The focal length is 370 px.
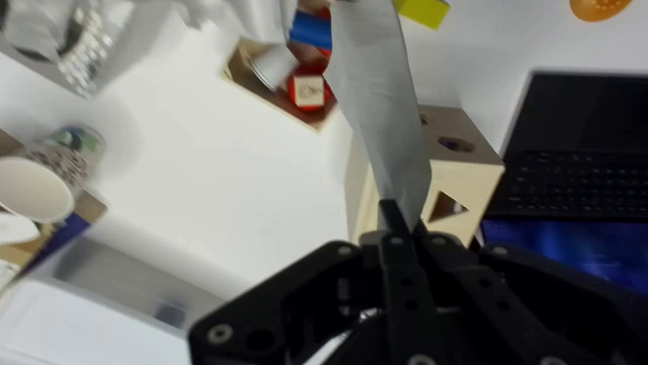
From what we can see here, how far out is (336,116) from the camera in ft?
1.612

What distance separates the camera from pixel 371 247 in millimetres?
132

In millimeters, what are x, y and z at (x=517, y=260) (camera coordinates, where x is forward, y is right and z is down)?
(114, 59, 24)

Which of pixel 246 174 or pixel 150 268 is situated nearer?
pixel 246 174

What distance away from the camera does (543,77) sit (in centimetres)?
45.9

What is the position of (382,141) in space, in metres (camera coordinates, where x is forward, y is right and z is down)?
(0.169, 0.025, -0.020)

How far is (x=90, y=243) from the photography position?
2.015ft

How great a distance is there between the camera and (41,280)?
1.726 ft

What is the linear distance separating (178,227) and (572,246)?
0.621m

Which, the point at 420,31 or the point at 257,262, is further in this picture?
the point at 257,262

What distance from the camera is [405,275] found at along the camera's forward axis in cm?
10.1

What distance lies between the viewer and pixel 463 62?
459 mm

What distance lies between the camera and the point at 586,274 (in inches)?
4.31

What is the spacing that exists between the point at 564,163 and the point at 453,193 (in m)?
0.242

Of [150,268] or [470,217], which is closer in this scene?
[470,217]

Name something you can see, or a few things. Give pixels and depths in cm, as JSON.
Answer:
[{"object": "napkin", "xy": [382, 102], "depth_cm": 17.2}]

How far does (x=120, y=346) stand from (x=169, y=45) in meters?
0.472

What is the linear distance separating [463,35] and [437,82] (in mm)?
62
